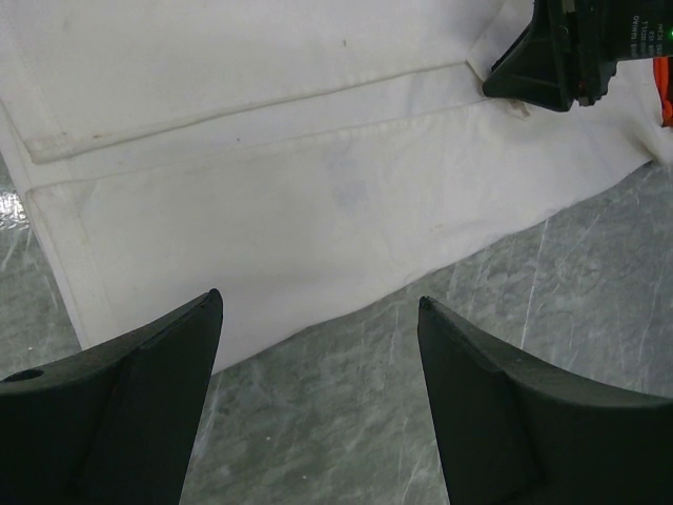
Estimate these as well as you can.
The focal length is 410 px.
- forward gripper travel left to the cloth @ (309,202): 138 millimeters.
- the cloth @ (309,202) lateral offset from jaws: Left by 14 millimeters.
